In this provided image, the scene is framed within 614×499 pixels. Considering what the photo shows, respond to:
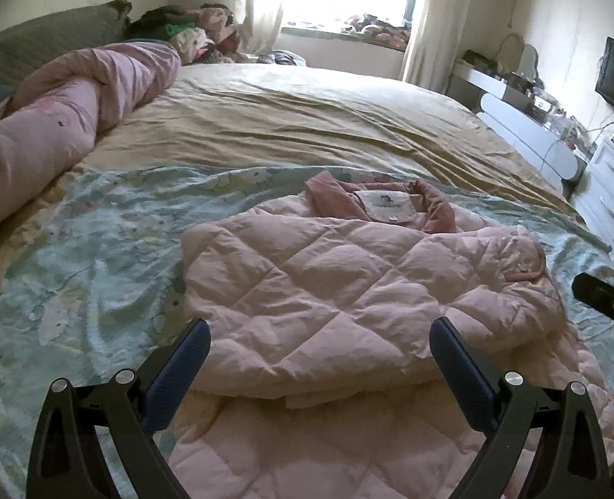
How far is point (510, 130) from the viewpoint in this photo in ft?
4.654

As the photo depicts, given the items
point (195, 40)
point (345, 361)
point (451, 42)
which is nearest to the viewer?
point (345, 361)

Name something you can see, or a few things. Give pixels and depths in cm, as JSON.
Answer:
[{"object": "bed", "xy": [319, 117], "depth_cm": 67.9}, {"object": "pale pink quilted jacket", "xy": [341, 301], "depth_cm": 22.2}]

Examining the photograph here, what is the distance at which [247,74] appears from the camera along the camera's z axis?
105.7 cm

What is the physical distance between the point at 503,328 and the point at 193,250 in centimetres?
32.9

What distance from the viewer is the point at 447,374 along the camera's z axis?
8.6 cm

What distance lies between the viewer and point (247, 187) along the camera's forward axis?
0.425m

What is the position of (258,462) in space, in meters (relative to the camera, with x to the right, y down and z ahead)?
(-0.038, 0.159, 0.153)

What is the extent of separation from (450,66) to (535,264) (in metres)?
2.773

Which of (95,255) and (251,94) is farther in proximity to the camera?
(251,94)

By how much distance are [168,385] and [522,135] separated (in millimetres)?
2137

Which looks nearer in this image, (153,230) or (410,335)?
(410,335)

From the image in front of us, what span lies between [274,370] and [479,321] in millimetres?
188

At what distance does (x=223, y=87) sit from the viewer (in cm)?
88.6

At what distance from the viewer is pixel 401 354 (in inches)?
7.26

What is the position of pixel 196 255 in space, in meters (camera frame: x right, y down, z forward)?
(-0.111, 0.006, 0.256)

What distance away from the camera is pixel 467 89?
200.2 cm

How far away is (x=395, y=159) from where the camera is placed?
55.9 centimetres
